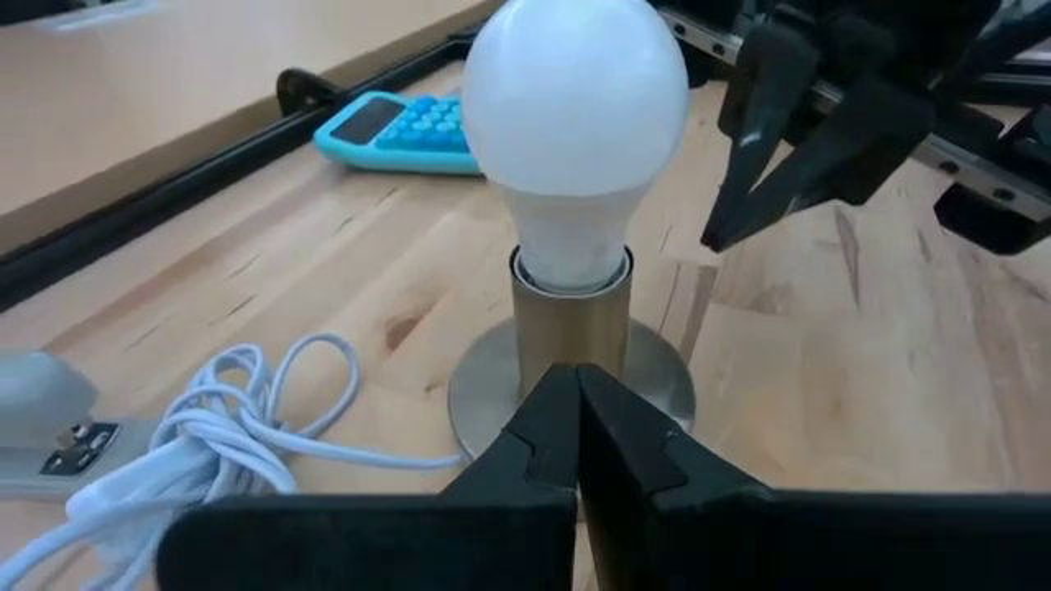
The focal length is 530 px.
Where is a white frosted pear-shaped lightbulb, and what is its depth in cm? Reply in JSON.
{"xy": [575, 92], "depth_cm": 11.4}
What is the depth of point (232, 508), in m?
0.035
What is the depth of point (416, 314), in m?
0.271
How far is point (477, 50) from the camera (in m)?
0.125
